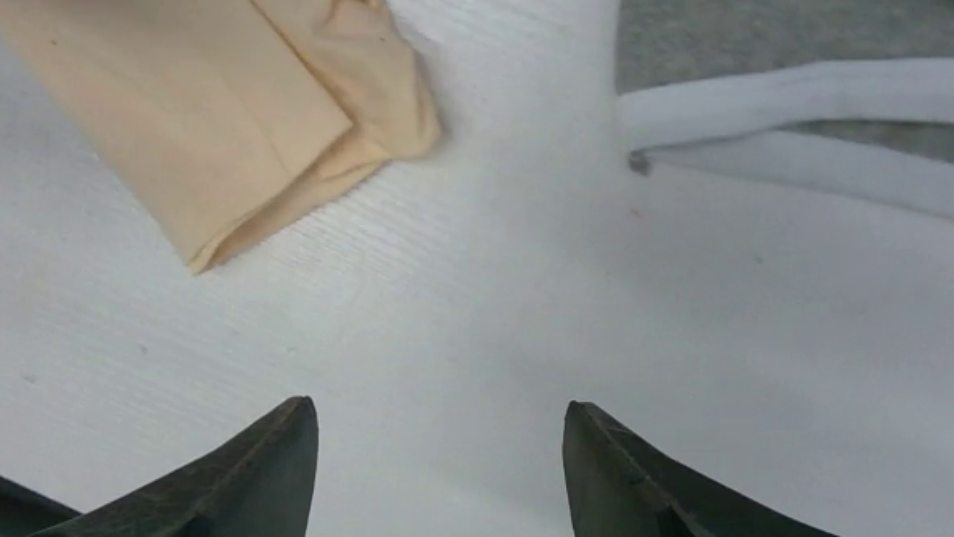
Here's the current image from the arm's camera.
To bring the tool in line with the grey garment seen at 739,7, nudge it right.
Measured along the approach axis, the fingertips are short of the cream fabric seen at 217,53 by 5.8 inches.
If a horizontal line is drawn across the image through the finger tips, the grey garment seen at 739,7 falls above it.
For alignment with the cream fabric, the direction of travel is left.
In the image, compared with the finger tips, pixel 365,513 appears lower.
